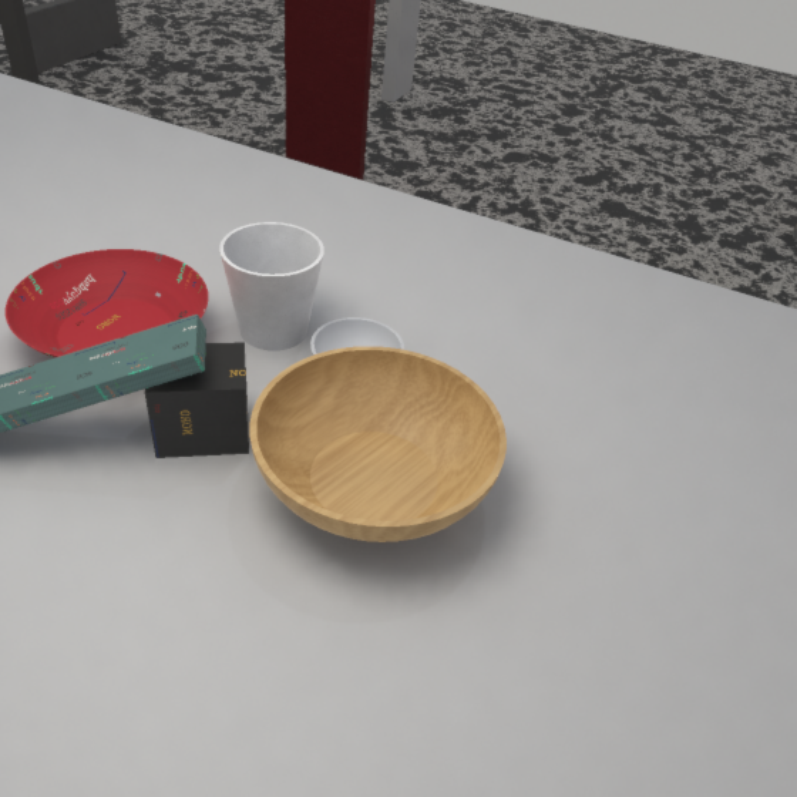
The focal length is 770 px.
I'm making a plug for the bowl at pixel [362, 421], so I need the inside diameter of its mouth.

about 16.9 cm

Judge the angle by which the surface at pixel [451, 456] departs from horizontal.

about 40°

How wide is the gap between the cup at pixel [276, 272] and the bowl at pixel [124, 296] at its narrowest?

about 1.9 cm

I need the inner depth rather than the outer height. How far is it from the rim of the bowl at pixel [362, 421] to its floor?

about 5.3 cm

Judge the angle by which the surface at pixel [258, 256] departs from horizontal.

about 81°

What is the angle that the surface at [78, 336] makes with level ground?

about 0°

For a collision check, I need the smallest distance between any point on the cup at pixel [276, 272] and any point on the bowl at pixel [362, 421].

about 7.1 cm

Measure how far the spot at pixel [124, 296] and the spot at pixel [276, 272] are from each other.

about 14.1 cm

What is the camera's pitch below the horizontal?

about 42°

